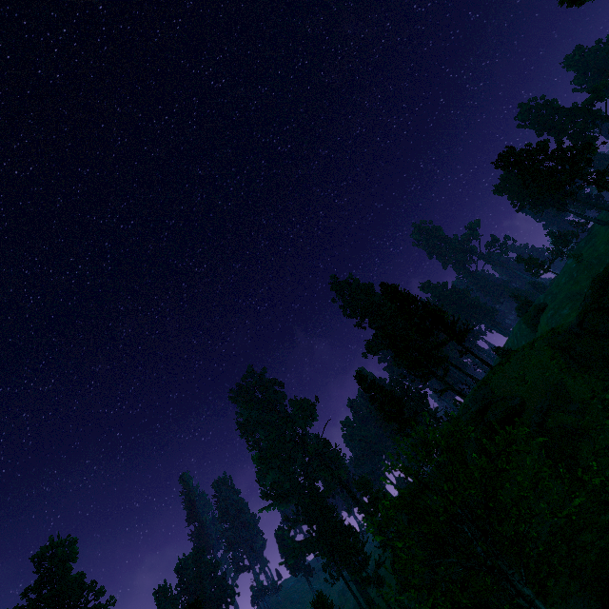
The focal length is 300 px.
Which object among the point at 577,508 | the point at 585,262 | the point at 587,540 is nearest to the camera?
the point at 587,540

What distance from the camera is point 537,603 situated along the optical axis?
1008 centimetres

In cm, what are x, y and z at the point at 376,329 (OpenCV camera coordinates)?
(1547, 543, 6556)

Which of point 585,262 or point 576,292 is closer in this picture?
point 576,292

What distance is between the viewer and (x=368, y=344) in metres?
66.6

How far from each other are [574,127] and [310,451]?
3918 inches

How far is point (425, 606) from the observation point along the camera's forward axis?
989cm

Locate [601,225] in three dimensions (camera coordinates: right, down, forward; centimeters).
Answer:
(6329, -1691, 6481)

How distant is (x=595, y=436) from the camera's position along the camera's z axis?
19156 millimetres

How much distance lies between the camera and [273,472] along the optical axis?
73188 mm

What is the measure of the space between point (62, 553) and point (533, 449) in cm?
9630

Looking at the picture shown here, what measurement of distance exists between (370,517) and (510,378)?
4669 cm

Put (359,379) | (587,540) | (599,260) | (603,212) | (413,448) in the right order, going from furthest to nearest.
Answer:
(603,212)
(599,260)
(359,379)
(587,540)
(413,448)

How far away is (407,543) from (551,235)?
90.0 meters

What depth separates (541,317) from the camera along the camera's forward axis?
210ft

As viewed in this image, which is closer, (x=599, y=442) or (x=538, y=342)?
(x=599, y=442)

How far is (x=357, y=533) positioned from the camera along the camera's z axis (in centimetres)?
6178

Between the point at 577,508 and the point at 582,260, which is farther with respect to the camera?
the point at 582,260

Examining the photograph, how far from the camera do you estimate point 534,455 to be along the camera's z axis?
22.5m

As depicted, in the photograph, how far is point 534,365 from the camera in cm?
2508

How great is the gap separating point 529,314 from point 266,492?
75.3 m

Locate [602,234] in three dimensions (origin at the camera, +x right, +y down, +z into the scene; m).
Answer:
(60.16, -14.10, 61.41)

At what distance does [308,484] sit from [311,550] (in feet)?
40.3
